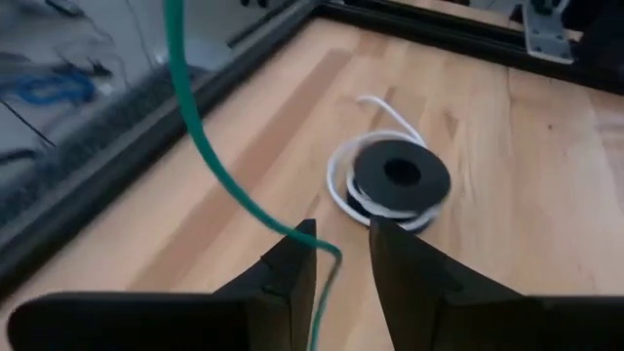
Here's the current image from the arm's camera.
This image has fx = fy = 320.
Tell me the sideways offset of the black frame rail near (466, 37) relative to the end effector. (Unit: centimetres) Answer: 18.6 cm right
Measured only along the gripper's pointing direction, how far away from the fingertips is the black frame rail near (466, 37) (centimetres)? Answer: around 34.9 cm
How far is the black frame rail near (466, 37) displaced vertically from the end effector's aim, in the end effector frame (centimetres)? Answer: 8.9 cm up
